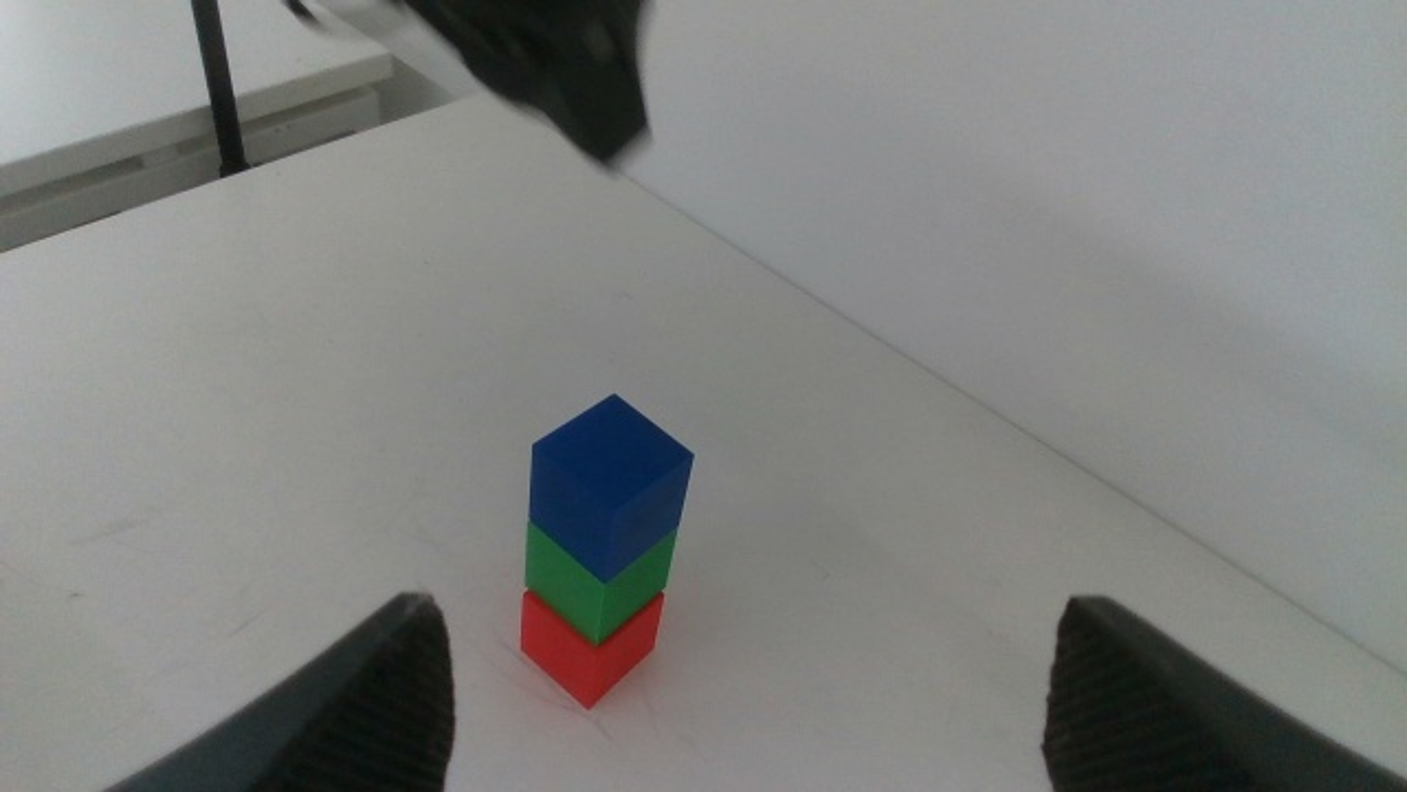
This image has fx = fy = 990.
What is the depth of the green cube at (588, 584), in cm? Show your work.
Actual size ~ 6.5 cm
Endpoints: (525, 582), (661, 588)
Apparent size = sqrt((661 - 525)**2 + (588 - 582)**2) = 136 px
Depth = focal length * actual size / apparent size = 990 * 6.5 / 136 = 47.3 cm
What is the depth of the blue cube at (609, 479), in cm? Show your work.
Actual size ~ 6.7 cm
Endpoints: (556, 542), (656, 426)
Apparent size = sqrt((656 - 556)**2 + (542 - 426)**2) = 153 px
Depth = focal length * actual size / apparent size = 990 * 6.7 / 153 = 43.4 cm
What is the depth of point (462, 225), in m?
0.781
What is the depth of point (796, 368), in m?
0.730
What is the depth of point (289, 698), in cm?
8.8
